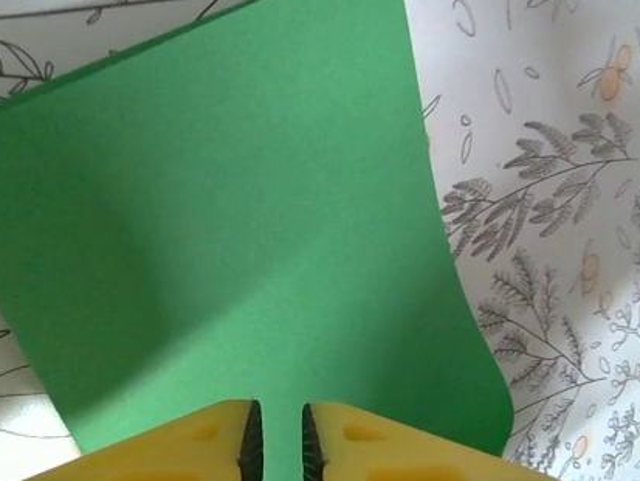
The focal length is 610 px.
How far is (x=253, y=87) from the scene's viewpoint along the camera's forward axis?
11.1cm

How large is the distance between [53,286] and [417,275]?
0.290 ft

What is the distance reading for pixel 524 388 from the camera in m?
0.20

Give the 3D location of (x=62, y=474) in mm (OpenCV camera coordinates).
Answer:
(-30, 27, 68)

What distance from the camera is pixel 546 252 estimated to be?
0.19 m

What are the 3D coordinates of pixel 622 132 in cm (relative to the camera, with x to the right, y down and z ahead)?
(10.0, -3.6, 20.6)

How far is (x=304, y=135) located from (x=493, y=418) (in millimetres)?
113

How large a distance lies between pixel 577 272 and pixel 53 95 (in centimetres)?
17.3

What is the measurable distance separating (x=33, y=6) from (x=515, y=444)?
7.30 inches

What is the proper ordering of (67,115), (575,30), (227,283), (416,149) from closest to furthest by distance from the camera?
(67,115), (227,283), (416,149), (575,30)

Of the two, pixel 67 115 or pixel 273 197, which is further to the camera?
pixel 273 197

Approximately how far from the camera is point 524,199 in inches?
6.98

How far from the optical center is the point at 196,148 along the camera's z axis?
0.11 meters

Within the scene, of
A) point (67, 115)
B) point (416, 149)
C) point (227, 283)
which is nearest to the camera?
point (67, 115)

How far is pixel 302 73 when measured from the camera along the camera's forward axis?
11.8 cm

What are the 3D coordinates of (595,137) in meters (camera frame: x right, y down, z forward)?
(0.087, -0.033, 0.196)

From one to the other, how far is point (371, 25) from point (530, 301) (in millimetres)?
104

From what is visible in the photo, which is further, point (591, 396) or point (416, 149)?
point (591, 396)

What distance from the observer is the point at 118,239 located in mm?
99

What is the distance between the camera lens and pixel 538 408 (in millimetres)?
206

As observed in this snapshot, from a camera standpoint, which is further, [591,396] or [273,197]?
[591,396]

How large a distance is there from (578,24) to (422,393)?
11.5 centimetres

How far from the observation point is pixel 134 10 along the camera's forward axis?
9.5 cm
